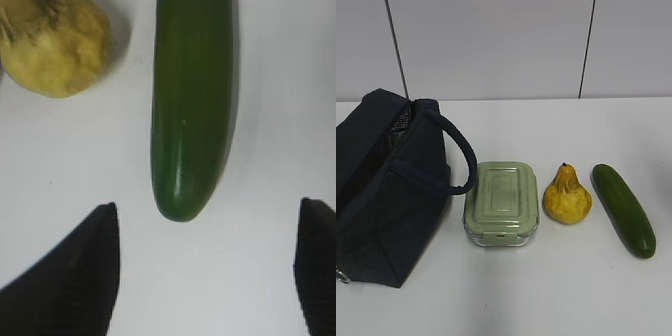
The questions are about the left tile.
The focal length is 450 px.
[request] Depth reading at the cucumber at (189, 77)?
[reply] approx. 0.25 m
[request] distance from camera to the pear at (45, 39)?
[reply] approx. 0.24 m
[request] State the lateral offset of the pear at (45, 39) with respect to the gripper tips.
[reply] left: 0.08 m
